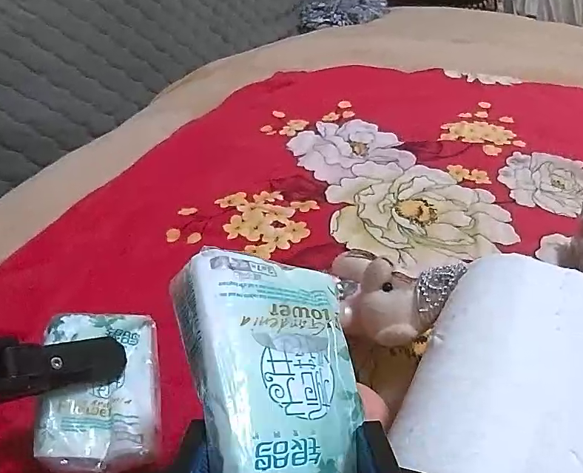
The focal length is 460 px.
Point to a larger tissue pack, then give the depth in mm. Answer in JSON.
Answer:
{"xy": [272, 378], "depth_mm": 111}

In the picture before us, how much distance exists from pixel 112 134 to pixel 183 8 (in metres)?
0.430

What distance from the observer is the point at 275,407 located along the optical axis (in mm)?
106

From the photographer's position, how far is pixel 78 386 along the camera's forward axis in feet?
0.557

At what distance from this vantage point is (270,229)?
362 millimetres

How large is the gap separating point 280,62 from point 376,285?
2.521 ft

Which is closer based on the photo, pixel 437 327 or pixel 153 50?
pixel 437 327

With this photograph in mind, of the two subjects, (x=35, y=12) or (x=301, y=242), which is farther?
(x=35, y=12)

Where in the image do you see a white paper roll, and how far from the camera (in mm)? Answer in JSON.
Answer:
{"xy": [513, 400], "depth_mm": 125}

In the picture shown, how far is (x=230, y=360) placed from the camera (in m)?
0.109

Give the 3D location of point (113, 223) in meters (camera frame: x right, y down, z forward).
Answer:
(-0.164, -0.016, 0.402)

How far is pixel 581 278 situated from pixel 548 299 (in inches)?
1.00

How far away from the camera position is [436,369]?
0.151 meters

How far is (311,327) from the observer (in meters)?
0.129

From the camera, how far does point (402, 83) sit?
63.5cm

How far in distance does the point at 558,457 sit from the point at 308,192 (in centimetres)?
33.1

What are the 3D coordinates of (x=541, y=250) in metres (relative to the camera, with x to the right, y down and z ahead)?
(0.186, 0.004, 0.304)

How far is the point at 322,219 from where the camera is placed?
0.372 m

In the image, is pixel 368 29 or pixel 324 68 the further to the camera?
pixel 368 29
